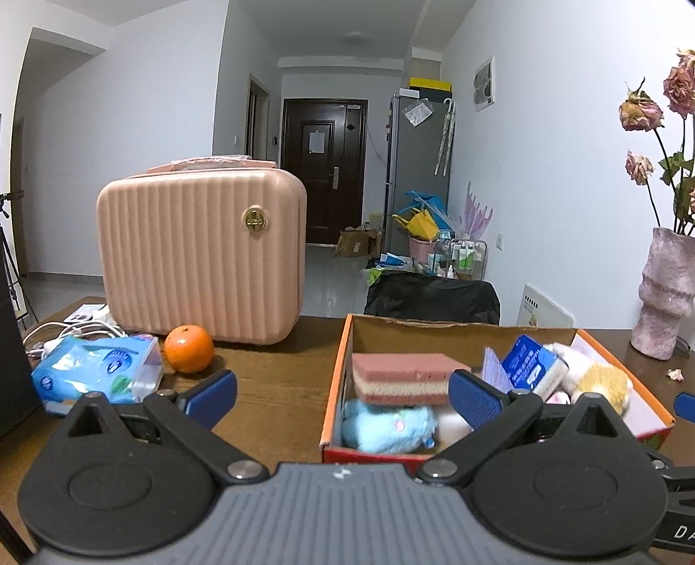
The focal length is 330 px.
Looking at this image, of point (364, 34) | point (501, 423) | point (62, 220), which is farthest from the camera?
point (364, 34)

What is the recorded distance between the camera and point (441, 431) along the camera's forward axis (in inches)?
10.66

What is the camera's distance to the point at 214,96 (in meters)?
2.190

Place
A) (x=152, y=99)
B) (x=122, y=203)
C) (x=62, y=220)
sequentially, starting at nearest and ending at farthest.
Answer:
(x=122, y=203), (x=152, y=99), (x=62, y=220)

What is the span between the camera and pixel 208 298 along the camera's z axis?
407 mm

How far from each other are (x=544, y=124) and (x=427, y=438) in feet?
4.943

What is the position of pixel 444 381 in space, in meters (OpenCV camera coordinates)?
(0.085, 0.086, 0.272)

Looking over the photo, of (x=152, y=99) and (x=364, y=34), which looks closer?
(x=152, y=99)

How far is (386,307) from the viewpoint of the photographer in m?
1.215

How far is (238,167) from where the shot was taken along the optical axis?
0.405 metres

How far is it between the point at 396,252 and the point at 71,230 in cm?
328.9

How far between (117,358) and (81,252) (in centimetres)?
335.6

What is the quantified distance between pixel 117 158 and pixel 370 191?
3.294m

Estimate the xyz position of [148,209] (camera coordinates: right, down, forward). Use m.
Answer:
(-0.257, -0.097, 0.370)

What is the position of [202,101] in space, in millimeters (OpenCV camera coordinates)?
(-1147, -1449, 2196)

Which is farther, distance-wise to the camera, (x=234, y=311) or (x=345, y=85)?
(x=345, y=85)

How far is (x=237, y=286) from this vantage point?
15.85 inches

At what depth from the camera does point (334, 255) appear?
13.755ft

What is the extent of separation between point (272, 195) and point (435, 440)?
310 millimetres

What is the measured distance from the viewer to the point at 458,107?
8.011 feet

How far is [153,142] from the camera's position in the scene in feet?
7.457

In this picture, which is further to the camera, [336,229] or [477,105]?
[336,229]

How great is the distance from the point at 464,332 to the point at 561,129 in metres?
1.209
